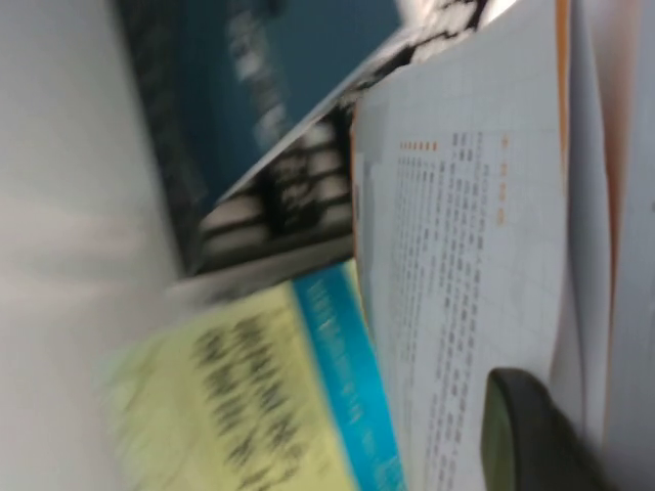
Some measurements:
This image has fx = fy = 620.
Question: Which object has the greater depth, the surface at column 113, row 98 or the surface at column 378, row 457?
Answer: the surface at column 113, row 98

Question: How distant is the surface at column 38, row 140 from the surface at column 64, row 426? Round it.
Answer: approx. 22 cm

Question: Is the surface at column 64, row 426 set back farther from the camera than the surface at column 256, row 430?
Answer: yep

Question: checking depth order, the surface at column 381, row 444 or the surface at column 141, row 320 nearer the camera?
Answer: the surface at column 381, row 444

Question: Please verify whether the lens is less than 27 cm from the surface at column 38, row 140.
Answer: nope

